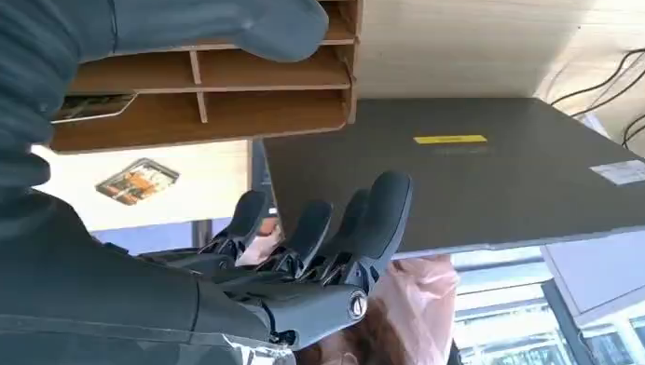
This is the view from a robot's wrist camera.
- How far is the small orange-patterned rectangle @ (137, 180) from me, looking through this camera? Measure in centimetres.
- It's 51.2cm away.
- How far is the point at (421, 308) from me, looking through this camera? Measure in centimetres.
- It's 75.8cm away.
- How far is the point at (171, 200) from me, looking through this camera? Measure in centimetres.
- It's 57.5cm away.
